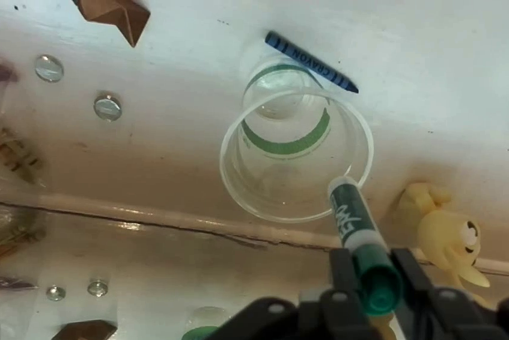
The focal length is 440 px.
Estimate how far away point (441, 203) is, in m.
0.410
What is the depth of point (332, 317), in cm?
11.7
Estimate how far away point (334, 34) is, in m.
0.328
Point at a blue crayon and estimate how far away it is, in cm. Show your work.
Location: (275, 41)
Edges: (266, 35), (358, 91)
Size in the image = √((358 − 266)² + (91 − 35)²) = 108 px
Physical size ≈ 8.6 cm
Depth = focal length × physical size / size in the image = 440 × 8.6 / 108 = 35.0 cm
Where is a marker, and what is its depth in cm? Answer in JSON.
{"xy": [379, 290], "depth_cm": 15.0}
